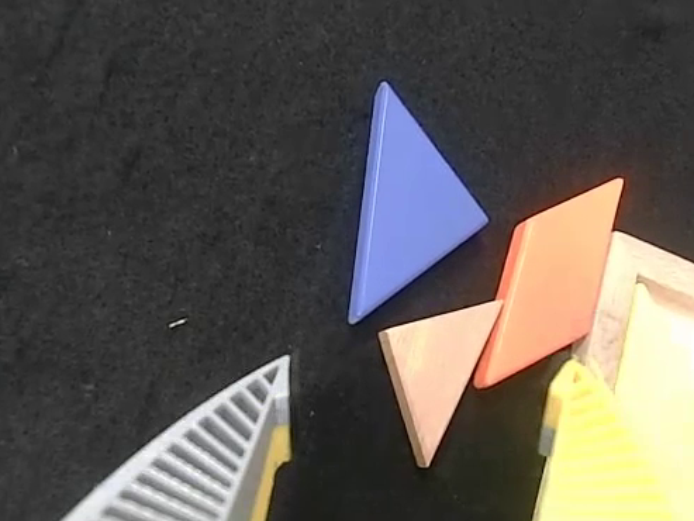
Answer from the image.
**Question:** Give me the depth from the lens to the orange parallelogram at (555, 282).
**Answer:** roughly 6.8 inches

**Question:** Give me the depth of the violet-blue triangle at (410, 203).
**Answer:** roughly 6.6 inches

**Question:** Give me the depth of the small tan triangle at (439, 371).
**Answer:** roughly 6.3 inches

